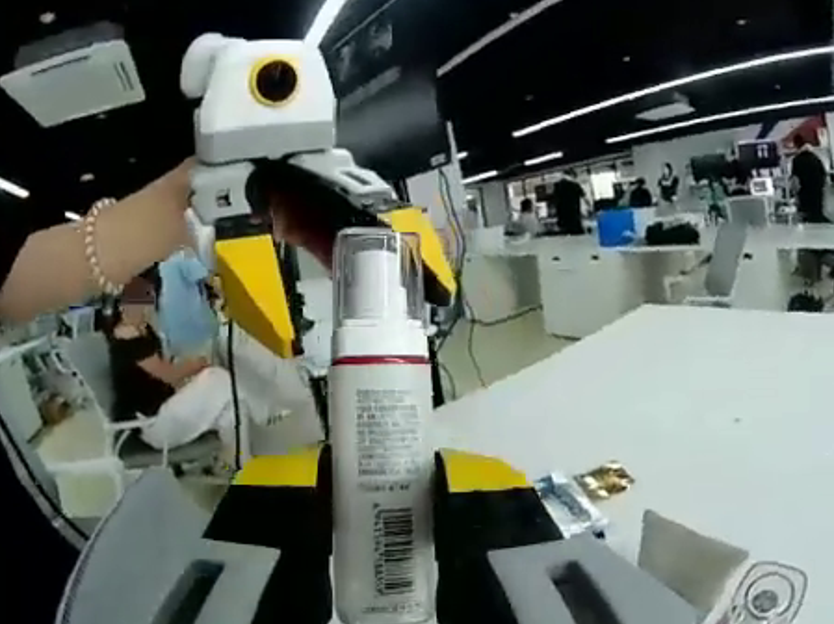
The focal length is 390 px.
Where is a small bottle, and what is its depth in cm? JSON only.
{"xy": [381, 389], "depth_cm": 10.7}
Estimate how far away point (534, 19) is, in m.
2.749
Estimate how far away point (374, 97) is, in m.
0.707
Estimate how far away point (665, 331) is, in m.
0.792
